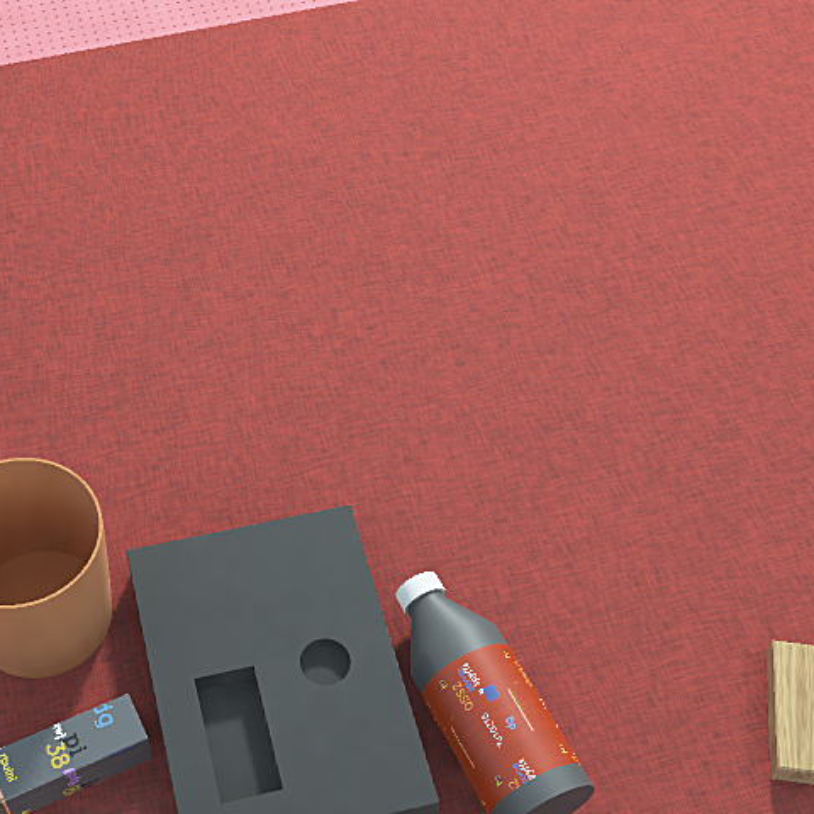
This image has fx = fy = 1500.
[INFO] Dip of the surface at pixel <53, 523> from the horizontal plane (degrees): 87
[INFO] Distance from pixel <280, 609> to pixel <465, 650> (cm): 13
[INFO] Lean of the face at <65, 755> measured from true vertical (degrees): 90
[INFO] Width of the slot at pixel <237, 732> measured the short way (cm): 4
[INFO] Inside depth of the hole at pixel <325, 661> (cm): 1
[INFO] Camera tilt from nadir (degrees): 35
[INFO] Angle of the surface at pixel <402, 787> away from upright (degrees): 90
